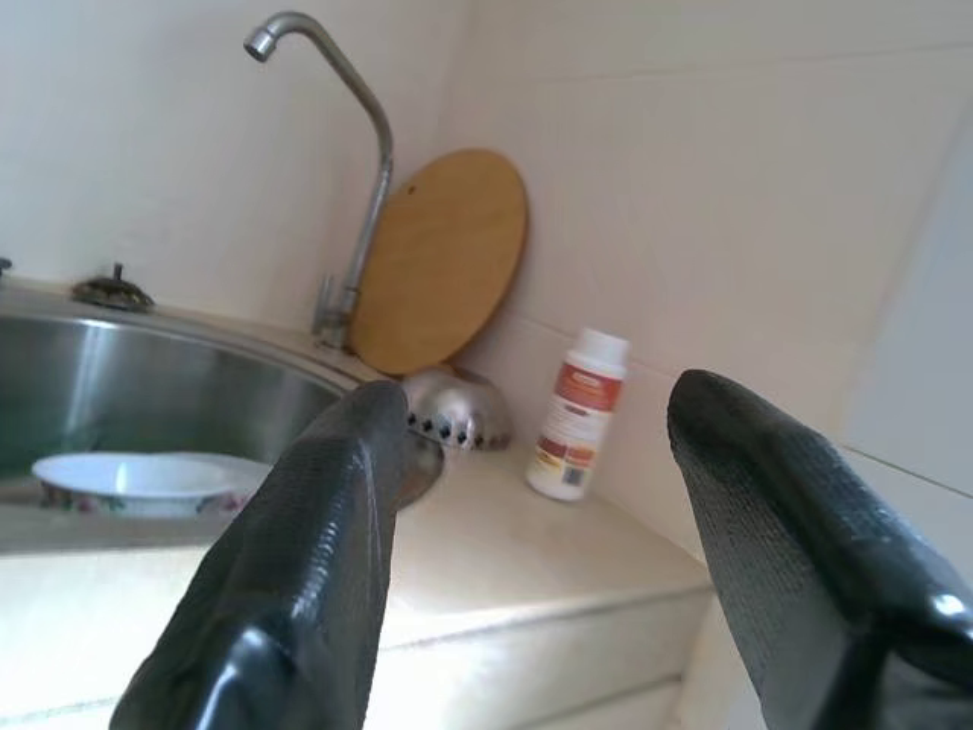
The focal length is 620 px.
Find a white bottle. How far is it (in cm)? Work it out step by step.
Pixel: (578, 417)
Edge pixels: (551, 498), (605, 333)
Span in the image = √((605 - 551)² + (498 - 333)²) = 174 px
Real span ≈ 13.2 cm
Depth = focal length × real span / span in the image = 620 × 13.2 / 174 = 47.0 cm
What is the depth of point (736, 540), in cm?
7.8
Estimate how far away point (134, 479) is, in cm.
49.3
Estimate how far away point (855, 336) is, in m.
0.389
